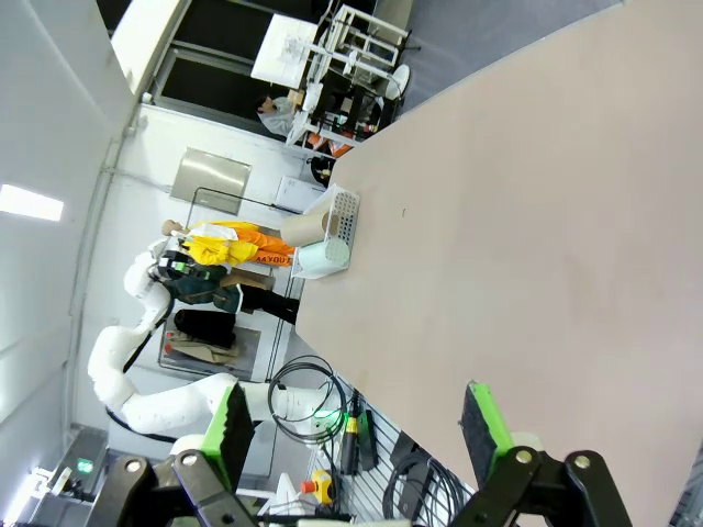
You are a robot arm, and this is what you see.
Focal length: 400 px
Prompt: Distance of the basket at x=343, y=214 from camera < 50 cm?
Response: No.

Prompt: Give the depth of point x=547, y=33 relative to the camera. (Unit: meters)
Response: 1.564 m.

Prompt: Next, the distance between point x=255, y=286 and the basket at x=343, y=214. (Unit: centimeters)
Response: 316.4 cm.

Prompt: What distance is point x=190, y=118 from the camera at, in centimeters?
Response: 401.3 cm.

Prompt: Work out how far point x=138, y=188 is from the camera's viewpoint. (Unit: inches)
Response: 154.2 in.

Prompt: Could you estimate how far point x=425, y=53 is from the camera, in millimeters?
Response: 2840 mm.

